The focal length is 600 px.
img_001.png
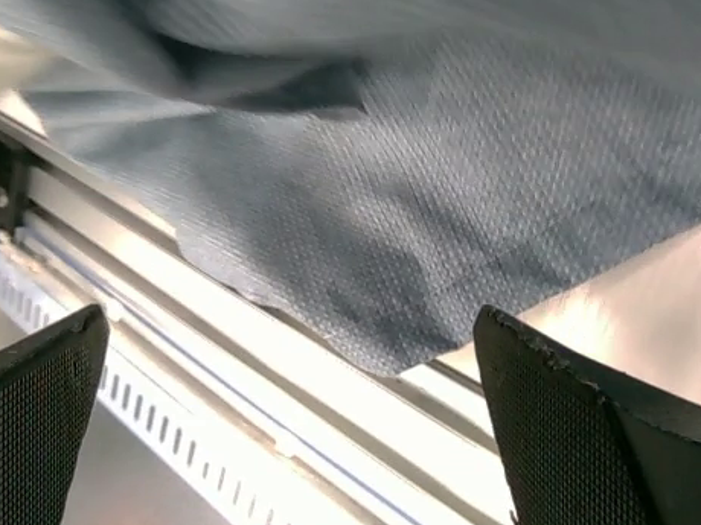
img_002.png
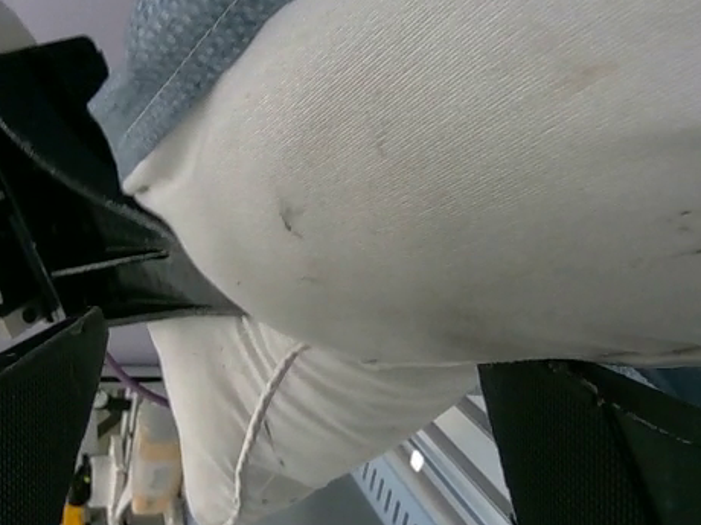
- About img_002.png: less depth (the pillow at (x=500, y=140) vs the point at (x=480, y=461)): The pillow at (x=500, y=140).
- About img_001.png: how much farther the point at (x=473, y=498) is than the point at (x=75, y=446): 9.5 centimetres.
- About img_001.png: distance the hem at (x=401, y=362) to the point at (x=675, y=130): 11.7 centimetres.
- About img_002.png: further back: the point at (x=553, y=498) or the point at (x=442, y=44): The point at (x=553, y=498).
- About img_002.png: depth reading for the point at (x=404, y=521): 37.9 centimetres.
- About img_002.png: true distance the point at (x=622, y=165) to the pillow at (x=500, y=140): 1.4 centimetres.
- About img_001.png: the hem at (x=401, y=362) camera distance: 22.5 centimetres.
